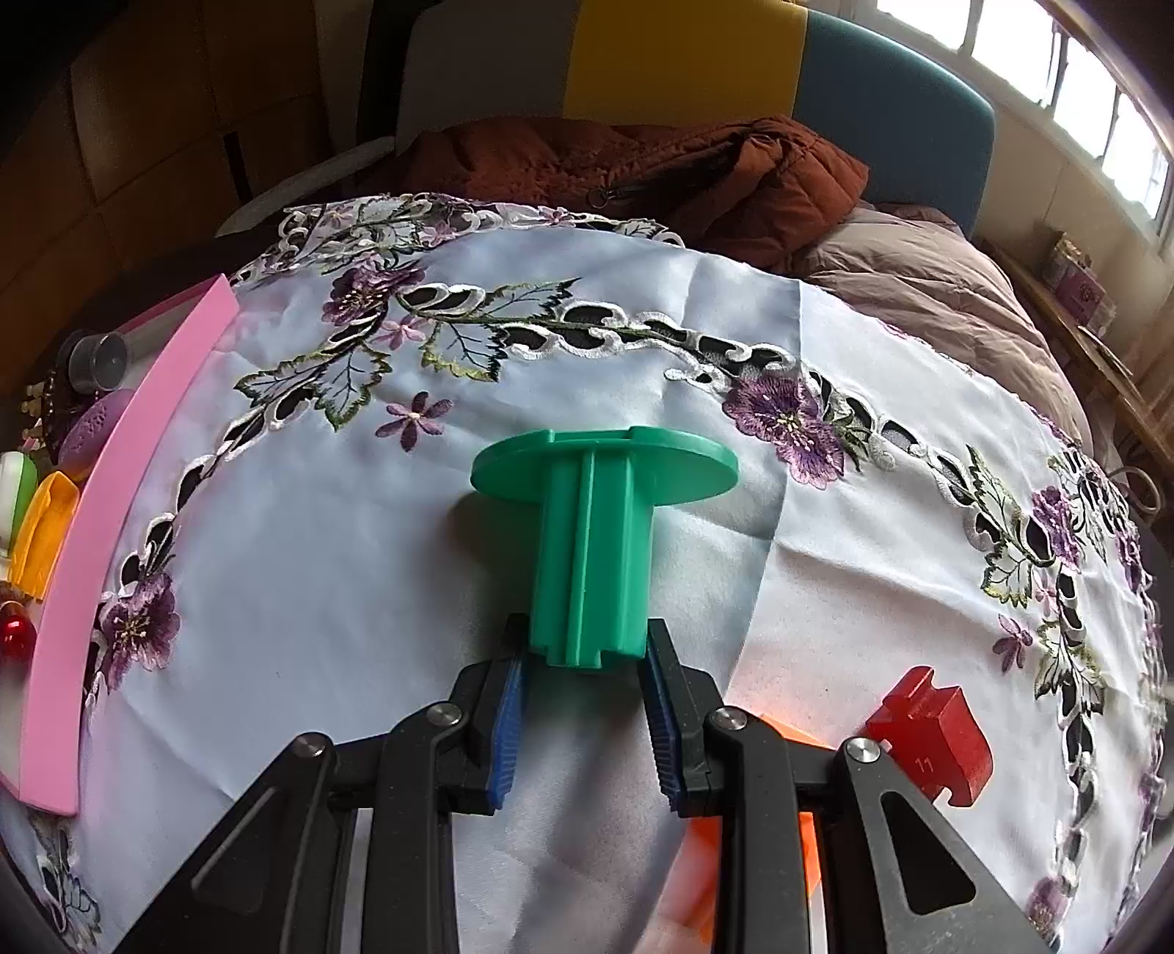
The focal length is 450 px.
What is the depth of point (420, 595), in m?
0.12
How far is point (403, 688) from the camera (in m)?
0.11
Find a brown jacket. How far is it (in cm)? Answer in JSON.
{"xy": [624, 177], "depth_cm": 39.5}
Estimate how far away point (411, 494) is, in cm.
14.0
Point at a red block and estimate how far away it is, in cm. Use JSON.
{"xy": [932, 742], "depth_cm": 8.4}
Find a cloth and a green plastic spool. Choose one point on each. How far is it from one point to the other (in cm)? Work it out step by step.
Cloth: at (367, 588), depth ≈ 12.2 cm
Green plastic spool: at (595, 529), depth ≈ 10.3 cm
Gap in the image plane ≈ 6.9 cm
Depth gap = 12.2 - 10.3 = 1.9 cm
Total distance = √(gap in the image plane² + depth gap²) = √(6.9² + 1.9²) = 7.2 cm
